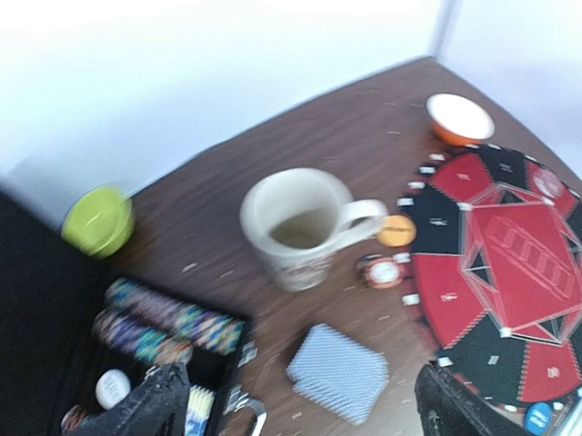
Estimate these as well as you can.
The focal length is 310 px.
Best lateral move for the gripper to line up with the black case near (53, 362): left.
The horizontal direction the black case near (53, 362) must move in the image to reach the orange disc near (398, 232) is right.
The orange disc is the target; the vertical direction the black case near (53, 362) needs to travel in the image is up.
